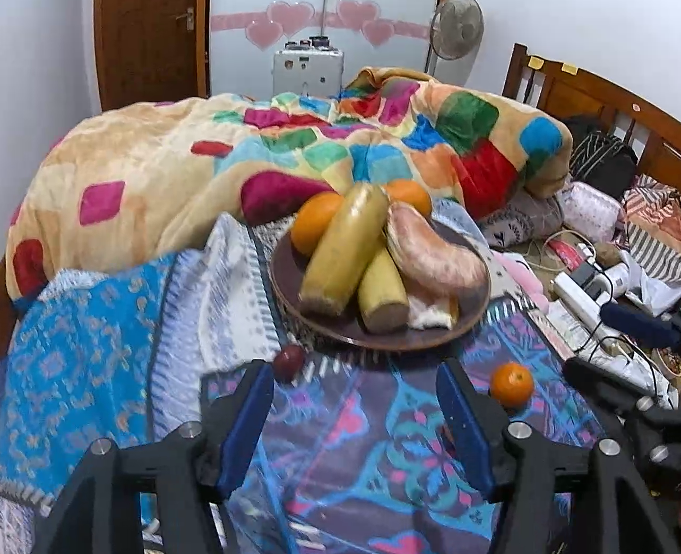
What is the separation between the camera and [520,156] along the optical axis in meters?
0.543

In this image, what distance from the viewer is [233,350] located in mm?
229

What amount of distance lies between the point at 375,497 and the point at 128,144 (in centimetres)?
73.7

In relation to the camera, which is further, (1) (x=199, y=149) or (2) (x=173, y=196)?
(1) (x=199, y=149)

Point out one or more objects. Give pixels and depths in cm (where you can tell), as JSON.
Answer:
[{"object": "small dark red fruit", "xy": [289, 361], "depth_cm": 21.5}, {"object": "round brown plate", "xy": [467, 320], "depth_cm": 23.9}, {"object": "bulky multicoloured blanket", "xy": [260, 152], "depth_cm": 51.0}, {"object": "mandarin", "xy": [511, 385], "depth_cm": 19.2}, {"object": "wooden headboard", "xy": [674, 142]}, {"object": "power strip", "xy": [583, 301], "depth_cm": 50.8}]

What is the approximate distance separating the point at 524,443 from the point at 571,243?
906 mm

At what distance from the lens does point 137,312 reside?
23.5cm

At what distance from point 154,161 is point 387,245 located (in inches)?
19.24

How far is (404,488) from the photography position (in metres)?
0.159

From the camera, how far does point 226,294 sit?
26.9 cm

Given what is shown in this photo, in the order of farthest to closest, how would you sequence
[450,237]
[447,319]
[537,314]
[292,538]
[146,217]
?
[146,217], [450,237], [537,314], [447,319], [292,538]

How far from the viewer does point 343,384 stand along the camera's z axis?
214 mm

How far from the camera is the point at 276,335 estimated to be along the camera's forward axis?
245mm

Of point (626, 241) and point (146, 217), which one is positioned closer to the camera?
point (146, 217)

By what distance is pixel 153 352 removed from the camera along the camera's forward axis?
0.735 feet

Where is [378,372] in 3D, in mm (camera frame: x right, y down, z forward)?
(27, 67, 224)

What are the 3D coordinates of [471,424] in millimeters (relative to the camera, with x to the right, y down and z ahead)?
(35, 40, 77)

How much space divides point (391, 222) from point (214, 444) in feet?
0.770
